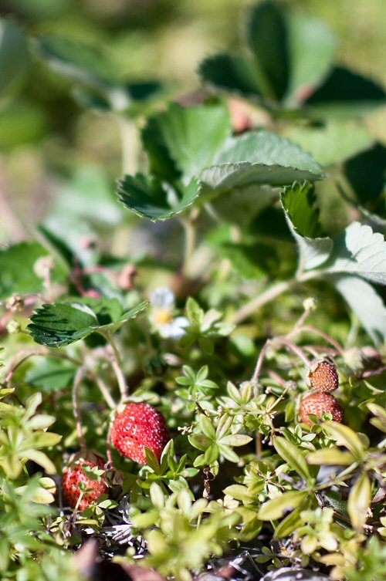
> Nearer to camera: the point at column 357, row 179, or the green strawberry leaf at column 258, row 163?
green strawberry leaf at column 258, row 163
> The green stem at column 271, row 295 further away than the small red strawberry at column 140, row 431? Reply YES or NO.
YES
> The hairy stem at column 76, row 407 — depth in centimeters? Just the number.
20.5
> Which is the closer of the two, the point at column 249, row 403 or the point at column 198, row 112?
point at column 249, row 403
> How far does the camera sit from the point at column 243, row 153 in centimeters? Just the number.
22.7
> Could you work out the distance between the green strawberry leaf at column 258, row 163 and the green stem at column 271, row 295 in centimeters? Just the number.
5.3
